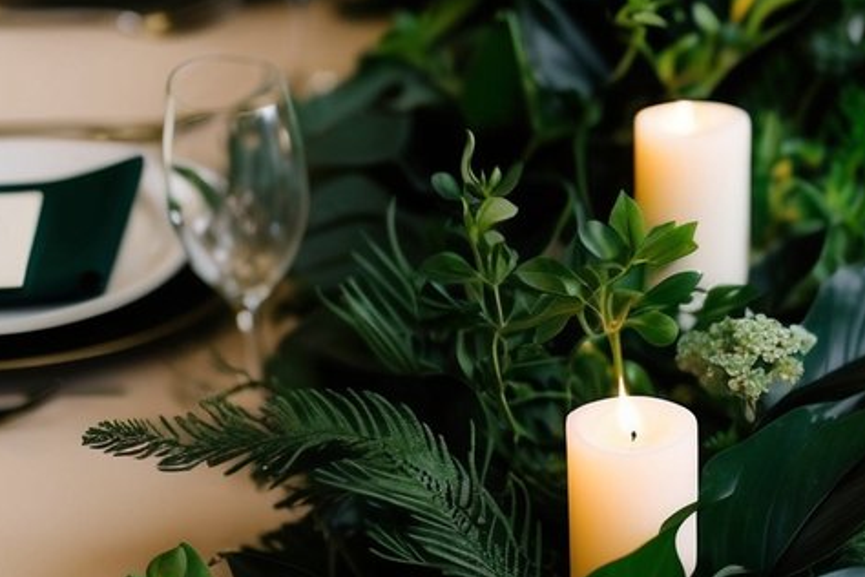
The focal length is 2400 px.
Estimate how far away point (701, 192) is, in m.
1.189
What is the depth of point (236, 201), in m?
1.334
